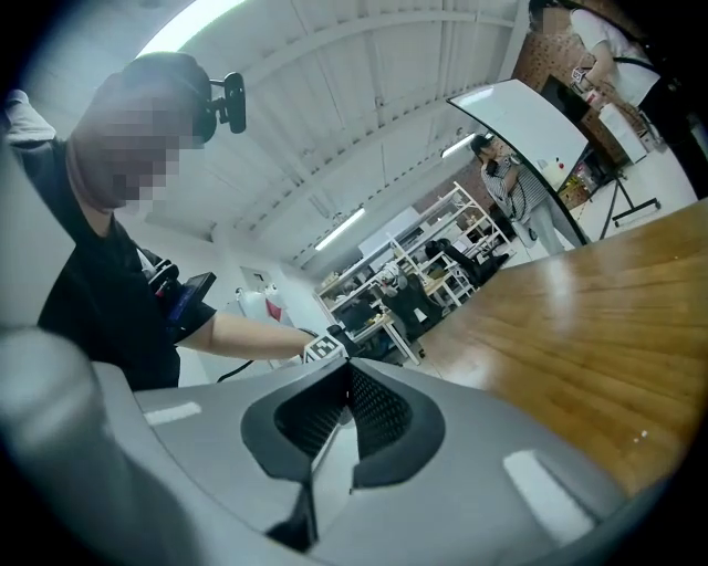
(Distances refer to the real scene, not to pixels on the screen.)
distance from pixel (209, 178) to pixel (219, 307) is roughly 126 centimeters
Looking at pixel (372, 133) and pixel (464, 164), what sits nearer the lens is pixel (372, 133).
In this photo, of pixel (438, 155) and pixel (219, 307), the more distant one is pixel (438, 155).
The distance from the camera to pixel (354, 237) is 372 centimeters.
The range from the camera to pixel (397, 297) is 181 centimeters.
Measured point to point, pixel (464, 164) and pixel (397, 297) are 449 centimeters apart.
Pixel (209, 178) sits 118 centimeters from the camera.
